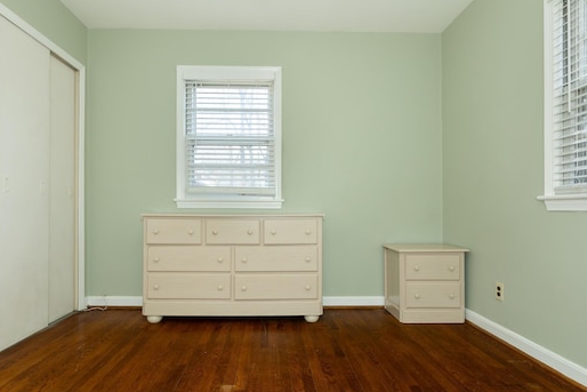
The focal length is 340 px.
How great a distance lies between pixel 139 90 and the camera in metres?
3.12

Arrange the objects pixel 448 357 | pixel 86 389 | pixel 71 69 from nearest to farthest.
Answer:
pixel 86 389, pixel 448 357, pixel 71 69

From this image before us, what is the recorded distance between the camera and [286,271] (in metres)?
2.73

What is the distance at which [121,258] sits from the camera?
3.04m

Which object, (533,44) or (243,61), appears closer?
(533,44)

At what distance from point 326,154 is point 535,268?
5.89ft

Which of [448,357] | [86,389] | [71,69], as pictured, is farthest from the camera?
[71,69]

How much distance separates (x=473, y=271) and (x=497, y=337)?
525 millimetres

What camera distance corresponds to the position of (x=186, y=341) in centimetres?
232

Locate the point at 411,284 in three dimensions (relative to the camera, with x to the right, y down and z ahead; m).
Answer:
(0.95, 0.71, 2.77)

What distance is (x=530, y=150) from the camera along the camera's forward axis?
2.25 metres

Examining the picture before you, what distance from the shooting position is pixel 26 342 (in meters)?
2.22

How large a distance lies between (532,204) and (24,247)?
3.41 meters

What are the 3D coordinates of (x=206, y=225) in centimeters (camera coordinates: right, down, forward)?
(-71, 24, 270)

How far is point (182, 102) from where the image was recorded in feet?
10.3

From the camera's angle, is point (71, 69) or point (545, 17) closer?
point (545, 17)

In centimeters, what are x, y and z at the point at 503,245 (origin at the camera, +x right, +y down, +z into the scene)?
(147, 35, 247)

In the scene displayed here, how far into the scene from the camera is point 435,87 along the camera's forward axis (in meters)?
3.34

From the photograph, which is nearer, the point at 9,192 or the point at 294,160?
the point at 9,192

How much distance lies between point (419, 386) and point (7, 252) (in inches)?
104

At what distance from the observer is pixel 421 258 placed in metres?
2.78

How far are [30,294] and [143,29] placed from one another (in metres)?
2.44

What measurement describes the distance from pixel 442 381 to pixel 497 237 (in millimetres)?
1197
